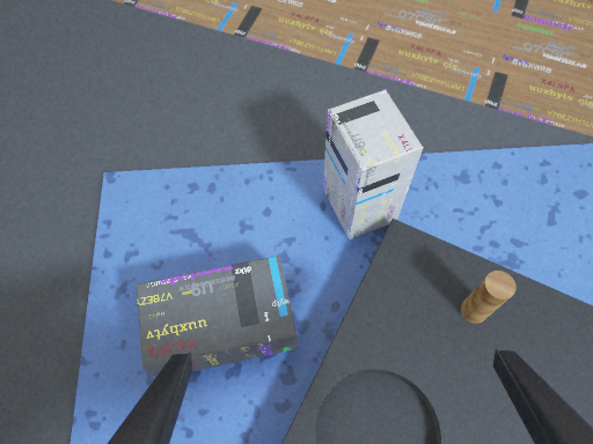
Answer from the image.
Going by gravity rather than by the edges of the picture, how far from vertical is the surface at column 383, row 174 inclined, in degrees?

Approximately 0 degrees.

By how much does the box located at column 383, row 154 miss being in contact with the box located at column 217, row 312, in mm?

Approximately 40 mm.

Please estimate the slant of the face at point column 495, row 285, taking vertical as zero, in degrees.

Approximately 90 degrees.

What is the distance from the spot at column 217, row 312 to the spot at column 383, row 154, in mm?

Approximately 100 mm.

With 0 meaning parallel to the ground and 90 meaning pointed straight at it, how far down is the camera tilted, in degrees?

Approximately 64 degrees.

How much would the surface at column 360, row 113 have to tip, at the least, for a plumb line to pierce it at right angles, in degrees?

Approximately 0 degrees.

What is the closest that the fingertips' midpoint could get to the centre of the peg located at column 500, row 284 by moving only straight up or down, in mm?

Approximately 75 mm.

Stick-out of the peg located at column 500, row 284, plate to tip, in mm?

Approximately 35 mm.

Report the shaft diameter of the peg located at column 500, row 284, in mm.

Approximately 12 mm.

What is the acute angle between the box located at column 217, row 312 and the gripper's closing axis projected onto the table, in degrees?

Approximately 12 degrees.

